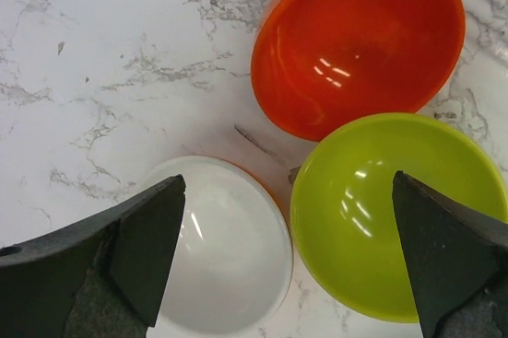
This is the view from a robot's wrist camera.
Q1. sideways offset the orange-red bowl at (361, 32) vs gripper
(Unit: mm) Answer in a sentence.
A1. Seen from the wrist camera, the orange-red bowl at (361, 32) is offset from the fingertips by 43 millimetres to the right.

Q2. Give me the side offset to the white bowl at (232, 264), measured from the fingertips. (Unit: mm) Answer in a sentence.
A2. To line the gripper up with the white bowl at (232, 264), it needs to move 42 millimetres to the left.

Q3. i need the depth for the yellow-green bowl at (343, 219)
(Unit: mm) Answer in a sentence.
A3. Along the camera's viewing axis, the yellow-green bowl at (343, 219) is 224 millimetres out.

Q4. Align with the yellow-green bowl at (343, 219): left or right? Answer in a sentence.
A4. The yellow-green bowl at (343, 219) is positioned to the gripper's right.

Q5. Determine if the end effector, advanced 50 millimetres along its pointing direction, would still be short of the orange-red bowl at (361, 32).
A5. Yes

Q6. What's the remaining forward stroke to the white bowl at (232, 264)? (Unit: mm) Answer in a sentence.
A6. Counting only the direction the gripper points, the white bowl at (232, 264) is ahead of the jaw tips by 16 millimetres.

